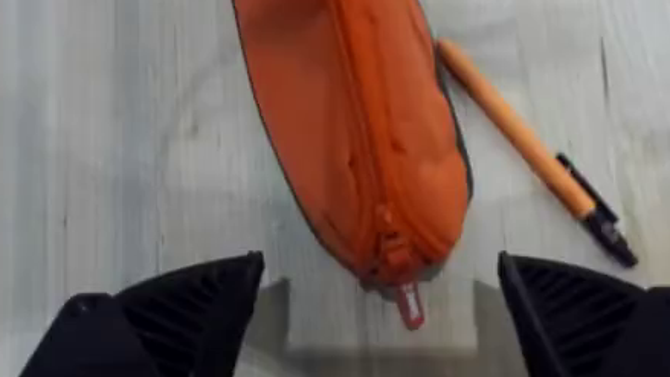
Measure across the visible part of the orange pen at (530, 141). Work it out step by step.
Actual size ≈ 14.6 cm
Edge pixels: (441, 39), (636, 263)
Size in pixels = √((636 − 441)² + (263 − 39)²) = 297 px
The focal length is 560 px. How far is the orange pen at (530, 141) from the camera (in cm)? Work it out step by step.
Depth = focal length × actual size / size in pixels = 560 × 14.6 / 297 = 27.5 cm
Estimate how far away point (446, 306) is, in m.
0.272
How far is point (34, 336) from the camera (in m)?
0.263
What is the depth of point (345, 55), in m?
0.188
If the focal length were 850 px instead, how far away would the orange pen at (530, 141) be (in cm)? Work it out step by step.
Depth = focal length × actual size / size in pixels = 850 × 14.6 / 297 = 41.8 cm
